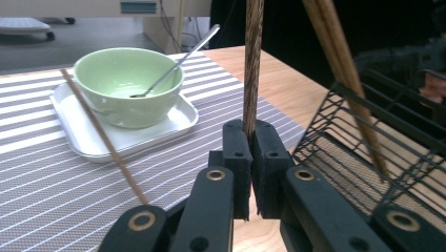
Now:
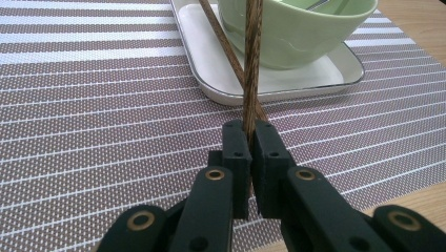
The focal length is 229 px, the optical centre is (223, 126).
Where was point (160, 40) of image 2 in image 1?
[45, 129]
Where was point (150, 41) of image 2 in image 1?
[38, 131]
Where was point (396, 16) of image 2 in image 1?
[232, 69]
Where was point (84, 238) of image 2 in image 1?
out of view
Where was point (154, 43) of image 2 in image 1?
[41, 132]
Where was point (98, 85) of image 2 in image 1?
out of view
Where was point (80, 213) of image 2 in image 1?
out of view
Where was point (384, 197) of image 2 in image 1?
hidden
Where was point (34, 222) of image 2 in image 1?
out of view
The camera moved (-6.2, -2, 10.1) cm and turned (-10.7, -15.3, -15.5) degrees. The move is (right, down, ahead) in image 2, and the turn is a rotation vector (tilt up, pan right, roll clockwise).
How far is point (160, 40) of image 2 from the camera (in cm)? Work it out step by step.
Match in image 1: (45, 129)
Lens distortion: small
With the camera's turn undone = (45, 129) rotated by (10.7, 15.3, 15.5) degrees = (134, 54)
Disparity in x = 134 - 160 = -26 px
Pixels from centre = 134 - 223 = -89 px
Depth = (focal length × move right - pixels from centre × move ahead) / disparity = (229 × (-6.2) - (-89) × 10.1) / (-26) = (-1419.8 - (-898.9)) / (-26) = -520.9 / (-26) = 20.0 cm
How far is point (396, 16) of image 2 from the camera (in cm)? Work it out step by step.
Match in image 1: (232, 69)
Lens distortion: small
With the camera's turn undone = (232, 69) rotated by (10.7, 15.3, 15.5) degrees = (321, 30)
Disparity in x = 321 - 396 = -75 px
Pixels from centre = 321 - 223 = 98 px
Depth = (focal length × move right - pixels from centre × move ahead) / disparity = (229 × (-6.2) - 98 × 10.1) / (-75) = (-1419.8 - 989.8) / (-75) = -2409.6 / (-75) = 32.1 cm
